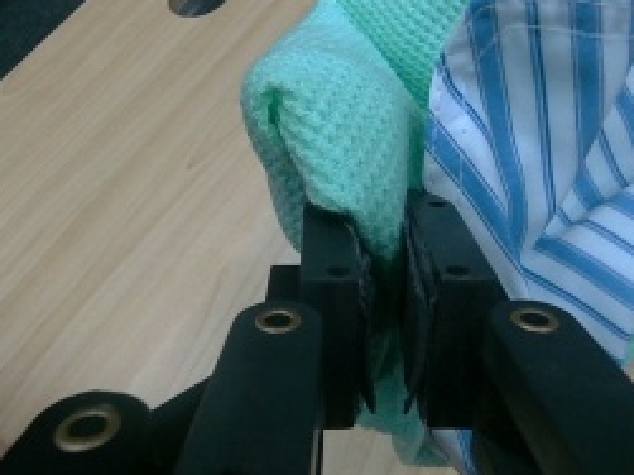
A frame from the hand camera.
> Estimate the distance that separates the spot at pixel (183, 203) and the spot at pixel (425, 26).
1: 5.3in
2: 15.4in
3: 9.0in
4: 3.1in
3
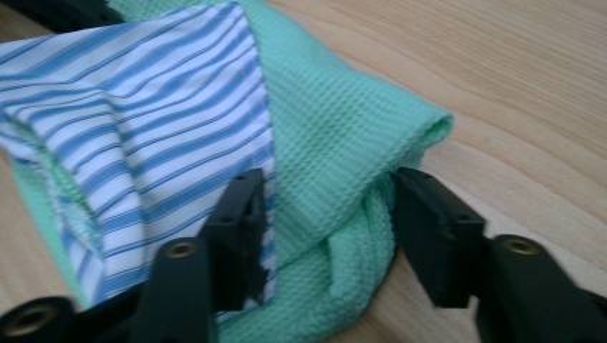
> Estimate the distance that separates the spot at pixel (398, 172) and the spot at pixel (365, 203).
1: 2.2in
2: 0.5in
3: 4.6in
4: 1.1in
2
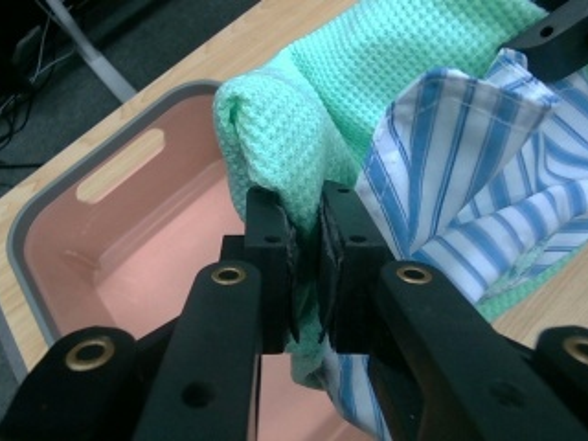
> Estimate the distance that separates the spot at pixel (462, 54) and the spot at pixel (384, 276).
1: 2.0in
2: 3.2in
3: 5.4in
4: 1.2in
2
